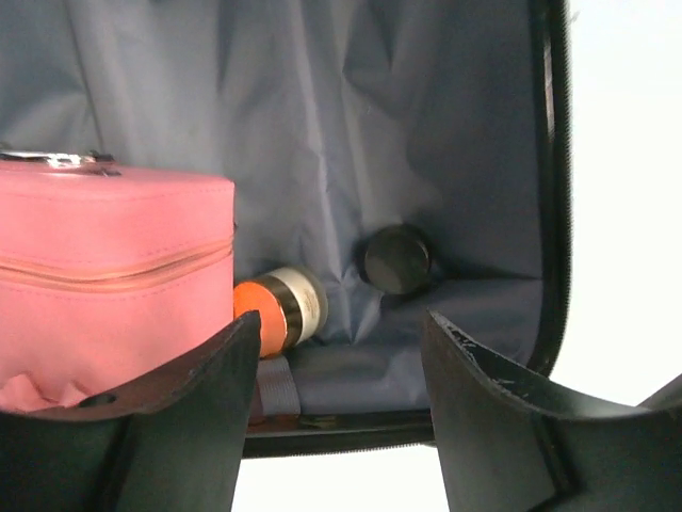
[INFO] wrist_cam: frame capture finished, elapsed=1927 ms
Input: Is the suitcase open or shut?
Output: Open
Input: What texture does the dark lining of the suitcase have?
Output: Wrinkled and creased
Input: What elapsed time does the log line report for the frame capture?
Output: The log line reports an elapsed time of 1927 ms.
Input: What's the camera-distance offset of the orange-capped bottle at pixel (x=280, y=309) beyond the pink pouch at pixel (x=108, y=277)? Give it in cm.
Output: ~8.8cm
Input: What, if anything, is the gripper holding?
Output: The gripper isn't holding anything.
